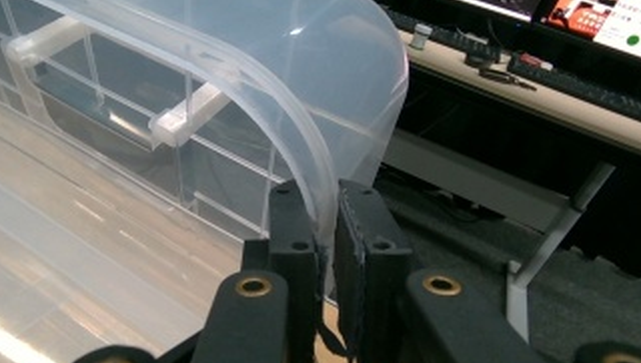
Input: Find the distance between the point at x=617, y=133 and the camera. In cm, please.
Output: 98.4 cm
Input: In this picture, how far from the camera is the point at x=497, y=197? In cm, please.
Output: 160.5 cm
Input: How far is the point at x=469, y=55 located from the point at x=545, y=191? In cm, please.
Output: 61.1 cm
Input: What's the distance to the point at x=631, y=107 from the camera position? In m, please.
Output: 1.215 m
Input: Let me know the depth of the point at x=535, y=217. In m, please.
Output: 1.576 m
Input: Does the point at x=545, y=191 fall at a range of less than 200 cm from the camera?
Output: yes
